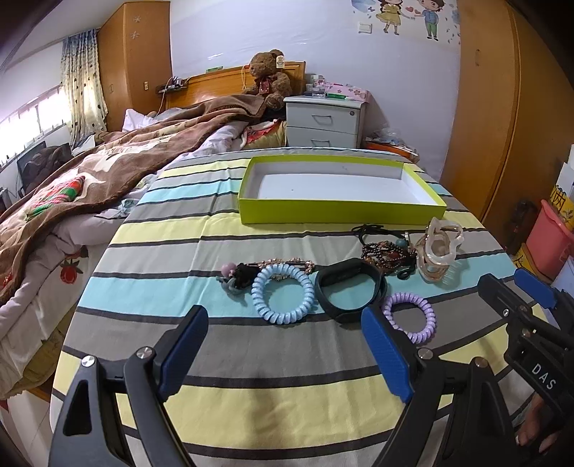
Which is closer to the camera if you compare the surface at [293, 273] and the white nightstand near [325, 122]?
the surface at [293, 273]
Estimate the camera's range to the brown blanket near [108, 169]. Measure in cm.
63.7 centimeters
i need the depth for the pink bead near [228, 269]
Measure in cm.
19.1 centimeters
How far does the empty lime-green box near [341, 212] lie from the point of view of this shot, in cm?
24.5 centimeters
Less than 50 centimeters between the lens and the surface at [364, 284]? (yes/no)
yes
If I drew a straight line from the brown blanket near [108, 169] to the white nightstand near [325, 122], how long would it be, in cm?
102.4 centimeters
